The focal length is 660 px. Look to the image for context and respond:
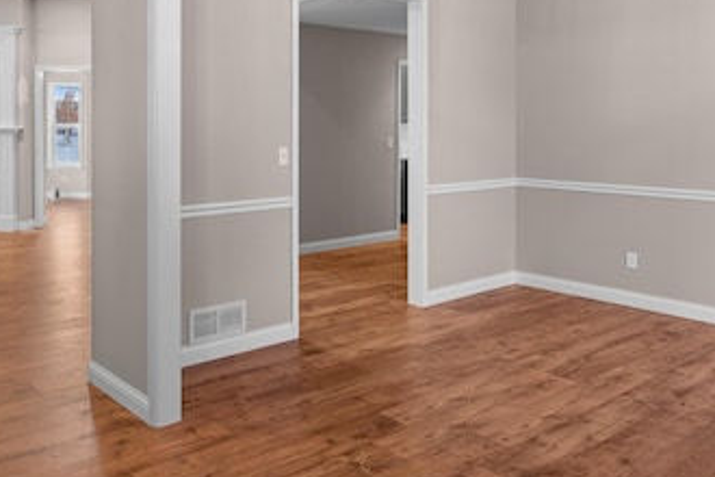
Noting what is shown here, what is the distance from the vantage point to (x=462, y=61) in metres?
5.12

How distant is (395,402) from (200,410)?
3.05 ft

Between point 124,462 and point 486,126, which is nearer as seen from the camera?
point 124,462

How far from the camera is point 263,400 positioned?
3.29 m

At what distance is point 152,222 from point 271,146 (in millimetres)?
1325

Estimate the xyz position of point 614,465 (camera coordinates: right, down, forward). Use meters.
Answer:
(0.95, 0.85, 2.93)

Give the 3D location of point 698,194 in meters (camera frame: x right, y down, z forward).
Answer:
(2.20, -0.33, 4.89)

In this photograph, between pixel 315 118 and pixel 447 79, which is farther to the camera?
pixel 315 118

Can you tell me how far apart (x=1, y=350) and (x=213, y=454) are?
185 centimetres

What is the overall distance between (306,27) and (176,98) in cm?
461

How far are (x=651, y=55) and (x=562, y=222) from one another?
137 centimetres

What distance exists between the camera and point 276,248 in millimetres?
4090

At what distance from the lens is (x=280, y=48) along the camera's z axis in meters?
3.92

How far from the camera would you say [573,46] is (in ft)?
17.3

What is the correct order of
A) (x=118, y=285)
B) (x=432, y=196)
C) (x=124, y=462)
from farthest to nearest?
(x=432, y=196)
(x=118, y=285)
(x=124, y=462)

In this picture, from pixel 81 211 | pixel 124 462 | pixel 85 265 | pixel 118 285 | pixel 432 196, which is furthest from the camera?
pixel 81 211

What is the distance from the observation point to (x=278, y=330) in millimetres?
4148

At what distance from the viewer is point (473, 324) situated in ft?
15.4

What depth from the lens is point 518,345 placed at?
169 inches

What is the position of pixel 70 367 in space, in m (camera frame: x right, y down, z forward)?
(-1.60, 0.72, 3.57)

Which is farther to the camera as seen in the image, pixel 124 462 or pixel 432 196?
pixel 432 196

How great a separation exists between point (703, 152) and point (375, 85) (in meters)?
3.84

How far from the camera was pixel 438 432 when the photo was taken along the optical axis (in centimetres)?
308
